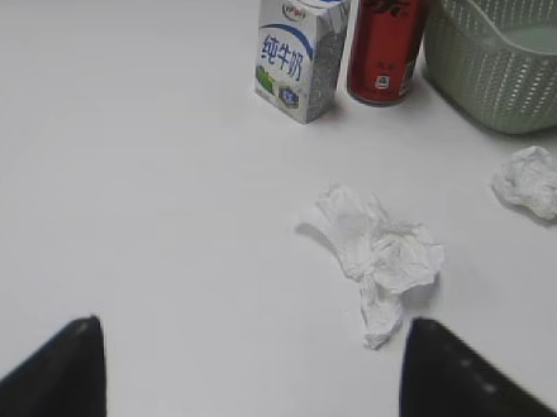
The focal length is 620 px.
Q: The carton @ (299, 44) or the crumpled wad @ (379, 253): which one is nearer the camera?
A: The crumpled wad.
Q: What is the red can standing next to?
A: The red can is between the milk carton and the basket.
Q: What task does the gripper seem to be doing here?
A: Clearing up used tissues
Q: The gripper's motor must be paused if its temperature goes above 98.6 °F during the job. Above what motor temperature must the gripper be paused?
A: 98.6 °F
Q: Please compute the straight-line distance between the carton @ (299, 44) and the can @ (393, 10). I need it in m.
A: 0.077 meters.
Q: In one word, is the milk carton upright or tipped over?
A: Upright
